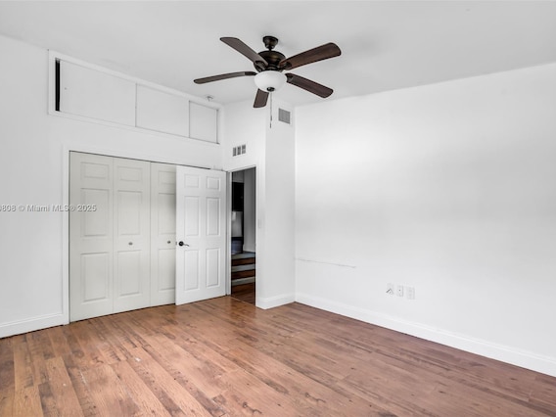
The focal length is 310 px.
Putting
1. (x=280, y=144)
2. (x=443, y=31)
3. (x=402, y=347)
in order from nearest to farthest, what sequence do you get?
1. (x=443, y=31)
2. (x=402, y=347)
3. (x=280, y=144)

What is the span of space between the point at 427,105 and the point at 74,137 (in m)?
4.21

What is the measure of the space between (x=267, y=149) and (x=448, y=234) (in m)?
2.58

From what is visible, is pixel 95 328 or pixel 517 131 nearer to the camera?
pixel 517 131

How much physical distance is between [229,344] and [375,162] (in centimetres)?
276

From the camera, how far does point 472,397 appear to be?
7.62 ft

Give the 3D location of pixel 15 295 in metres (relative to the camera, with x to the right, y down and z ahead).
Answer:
(-2.84, 0.94, 3.37)

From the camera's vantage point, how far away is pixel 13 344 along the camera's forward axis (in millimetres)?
3164

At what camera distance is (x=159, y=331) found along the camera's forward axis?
3.56 metres

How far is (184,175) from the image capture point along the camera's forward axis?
4.59 m

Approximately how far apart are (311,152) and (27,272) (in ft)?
12.5

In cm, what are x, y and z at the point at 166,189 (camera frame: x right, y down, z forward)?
(-165, -29, 460)

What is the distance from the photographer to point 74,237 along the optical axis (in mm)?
3790

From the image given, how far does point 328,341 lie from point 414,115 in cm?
277

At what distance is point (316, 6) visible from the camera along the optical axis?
243cm

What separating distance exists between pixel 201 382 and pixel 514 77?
402 centimetres

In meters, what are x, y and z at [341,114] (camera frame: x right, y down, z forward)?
(0.89, -1.33, 4.28)

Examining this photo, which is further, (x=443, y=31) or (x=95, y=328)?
(x=95, y=328)

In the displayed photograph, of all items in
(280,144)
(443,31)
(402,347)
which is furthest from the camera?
(280,144)

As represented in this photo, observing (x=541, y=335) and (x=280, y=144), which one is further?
(x=280, y=144)

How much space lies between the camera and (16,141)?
339cm

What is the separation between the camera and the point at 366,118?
13.2 feet

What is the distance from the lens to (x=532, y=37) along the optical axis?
8.23 feet
